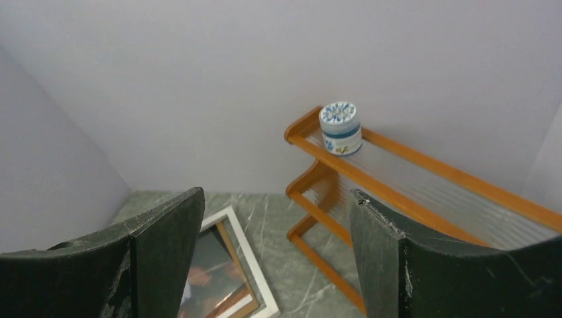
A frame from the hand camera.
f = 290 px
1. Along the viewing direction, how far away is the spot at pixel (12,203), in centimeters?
around 72.9 centimeters
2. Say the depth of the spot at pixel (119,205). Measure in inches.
around 40.3 inches
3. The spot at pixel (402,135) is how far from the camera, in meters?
around 0.626 meters
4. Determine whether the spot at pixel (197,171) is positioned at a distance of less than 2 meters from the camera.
yes
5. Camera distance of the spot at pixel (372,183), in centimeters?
around 43.3 centimeters
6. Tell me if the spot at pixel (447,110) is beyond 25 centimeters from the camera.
yes
